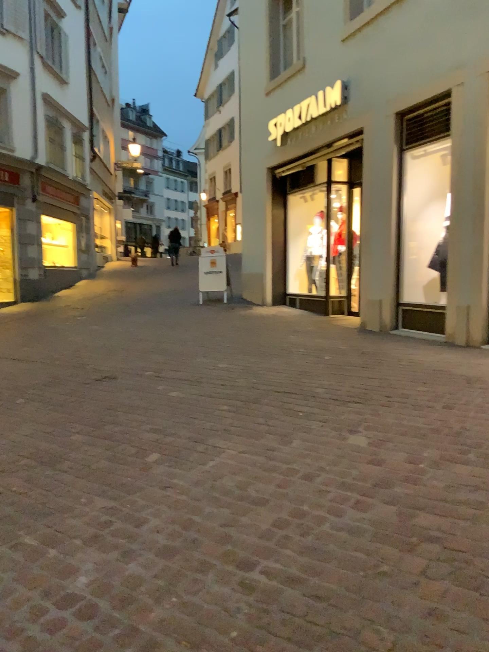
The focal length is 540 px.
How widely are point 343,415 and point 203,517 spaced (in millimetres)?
1439

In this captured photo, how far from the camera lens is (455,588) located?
1.86 m

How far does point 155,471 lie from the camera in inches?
121

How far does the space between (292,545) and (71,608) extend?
0.88 m

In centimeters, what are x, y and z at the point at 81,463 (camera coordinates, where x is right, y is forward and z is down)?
(-99, 328, 88)

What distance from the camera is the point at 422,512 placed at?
236 cm

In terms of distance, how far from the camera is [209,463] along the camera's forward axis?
309cm

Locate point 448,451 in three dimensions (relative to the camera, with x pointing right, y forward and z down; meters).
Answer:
(1.10, 2.90, 0.71)

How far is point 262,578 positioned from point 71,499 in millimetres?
1257

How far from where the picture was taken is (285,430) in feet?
11.4

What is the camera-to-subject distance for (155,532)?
2412mm

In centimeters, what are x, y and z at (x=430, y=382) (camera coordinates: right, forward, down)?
(144, 413, 49)

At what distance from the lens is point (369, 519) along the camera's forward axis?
2344mm

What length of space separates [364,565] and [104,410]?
2.73 meters

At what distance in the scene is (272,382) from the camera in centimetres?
452

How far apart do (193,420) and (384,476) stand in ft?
5.07

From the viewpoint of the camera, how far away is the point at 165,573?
6.91ft
